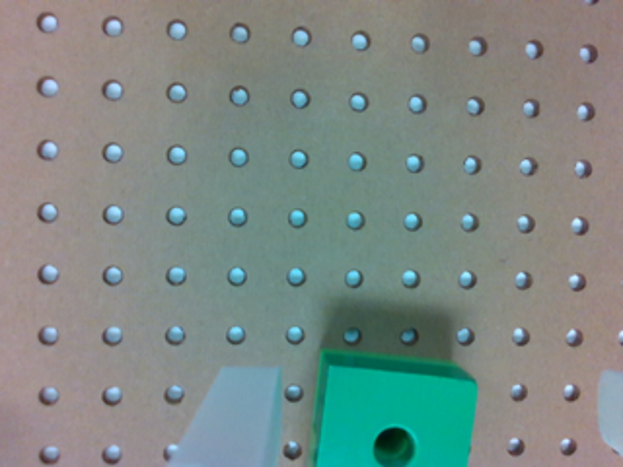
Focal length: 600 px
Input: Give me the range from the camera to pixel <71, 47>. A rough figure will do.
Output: About 24 cm.
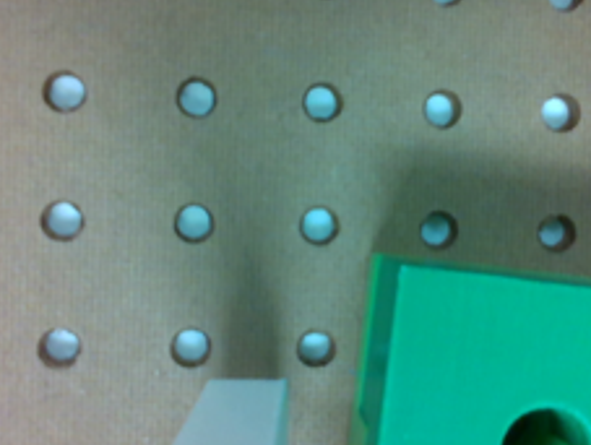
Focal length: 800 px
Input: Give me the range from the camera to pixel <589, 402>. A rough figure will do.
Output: About 14 cm.
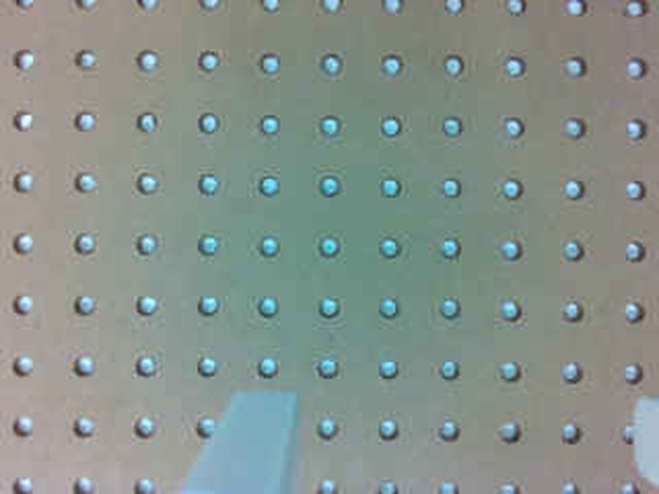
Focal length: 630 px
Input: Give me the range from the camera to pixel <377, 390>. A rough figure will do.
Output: About 26 cm.
